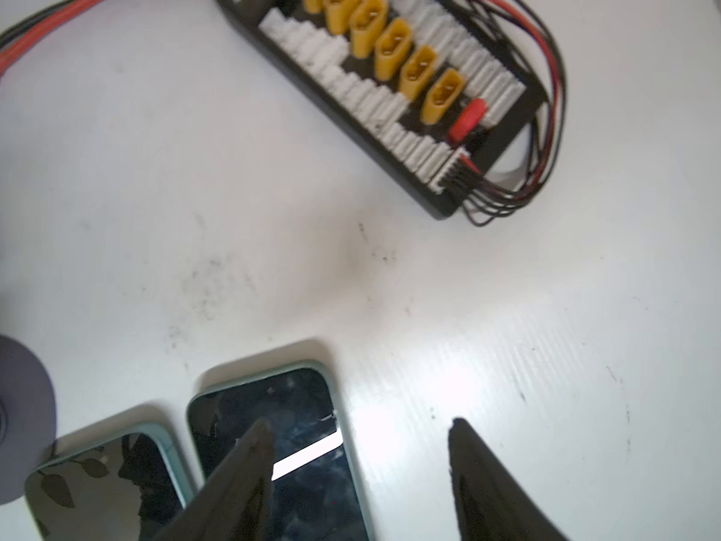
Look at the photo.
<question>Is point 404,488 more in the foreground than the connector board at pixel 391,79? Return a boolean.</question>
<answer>False</answer>
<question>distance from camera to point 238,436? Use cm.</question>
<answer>Roughly 15.3 centimeters</answer>
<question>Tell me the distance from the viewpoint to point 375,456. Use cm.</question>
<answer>Roughly 15.9 centimeters</answer>
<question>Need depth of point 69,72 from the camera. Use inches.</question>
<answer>Roughly 5.8 inches</answer>
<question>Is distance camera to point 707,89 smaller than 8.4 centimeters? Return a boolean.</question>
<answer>False</answer>
